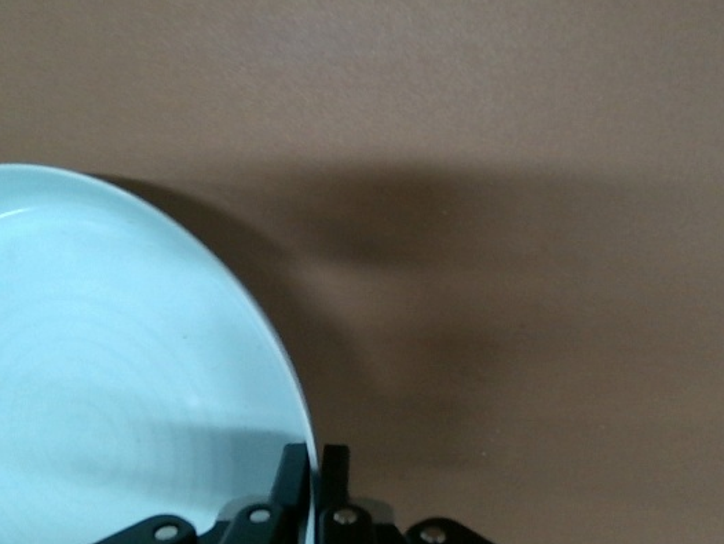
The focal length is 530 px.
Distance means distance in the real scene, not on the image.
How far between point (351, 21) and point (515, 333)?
0.111 m

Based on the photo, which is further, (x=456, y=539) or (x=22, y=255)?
(x=22, y=255)

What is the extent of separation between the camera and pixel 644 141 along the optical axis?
0.530ft

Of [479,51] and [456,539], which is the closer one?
[456,539]

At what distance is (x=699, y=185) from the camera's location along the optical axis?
164mm

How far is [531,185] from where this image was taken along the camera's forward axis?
0.166 m

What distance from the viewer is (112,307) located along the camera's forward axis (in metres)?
0.167

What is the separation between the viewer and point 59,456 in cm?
18.1

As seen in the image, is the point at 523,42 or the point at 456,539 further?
the point at 523,42

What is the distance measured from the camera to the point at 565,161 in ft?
0.539

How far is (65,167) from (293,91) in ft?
0.257

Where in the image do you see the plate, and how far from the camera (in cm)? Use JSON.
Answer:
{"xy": [77, 380], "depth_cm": 17.5}

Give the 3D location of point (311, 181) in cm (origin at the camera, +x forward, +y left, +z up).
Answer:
(16.9, 1.6, 2.9)

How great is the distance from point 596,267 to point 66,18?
0.181 m

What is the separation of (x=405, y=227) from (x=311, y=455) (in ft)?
0.246

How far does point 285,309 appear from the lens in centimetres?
17.9

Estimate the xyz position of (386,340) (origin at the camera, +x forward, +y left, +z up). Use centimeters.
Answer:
(18.1, -0.8, -2.3)

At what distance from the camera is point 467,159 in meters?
0.165
